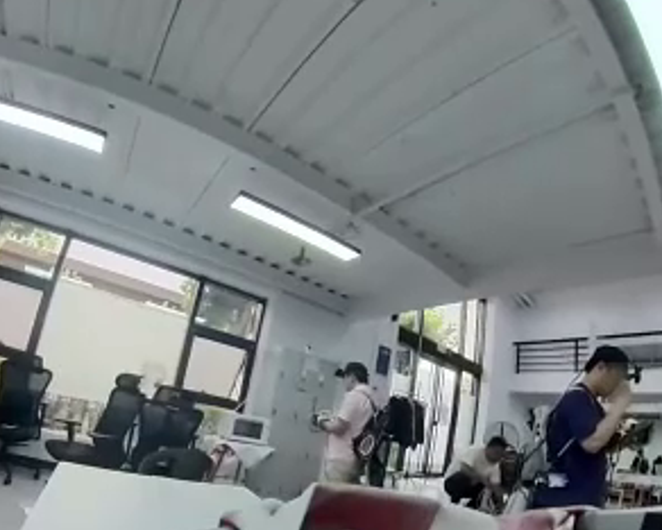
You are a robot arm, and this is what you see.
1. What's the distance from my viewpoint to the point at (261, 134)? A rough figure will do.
255 centimetres
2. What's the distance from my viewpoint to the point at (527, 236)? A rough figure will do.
313 centimetres
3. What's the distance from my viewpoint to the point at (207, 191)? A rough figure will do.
326 centimetres
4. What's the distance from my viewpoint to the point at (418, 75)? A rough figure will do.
196 centimetres
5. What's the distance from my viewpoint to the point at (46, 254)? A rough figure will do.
321 centimetres
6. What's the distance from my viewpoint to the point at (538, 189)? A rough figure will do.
257 centimetres
